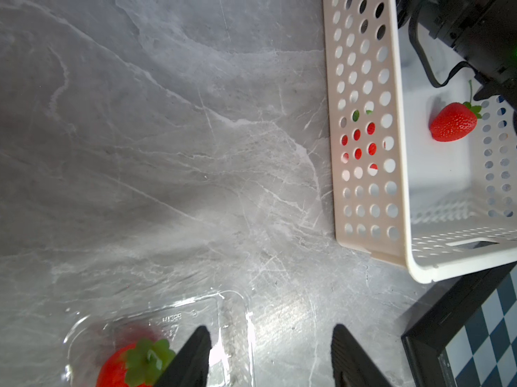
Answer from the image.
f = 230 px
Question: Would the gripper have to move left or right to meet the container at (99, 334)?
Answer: Left.

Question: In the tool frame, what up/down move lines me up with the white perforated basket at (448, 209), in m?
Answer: Down 0.051 m.

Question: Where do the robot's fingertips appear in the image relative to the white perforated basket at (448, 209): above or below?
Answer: Below.

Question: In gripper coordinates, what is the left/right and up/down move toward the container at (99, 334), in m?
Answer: Left 0.111 m, down 0.048 m.

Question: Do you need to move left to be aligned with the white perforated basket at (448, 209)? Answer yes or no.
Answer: No.

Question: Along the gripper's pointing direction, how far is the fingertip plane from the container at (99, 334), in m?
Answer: Approx. 0.036 m.

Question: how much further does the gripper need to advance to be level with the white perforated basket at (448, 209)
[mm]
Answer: Approx. 202 mm.

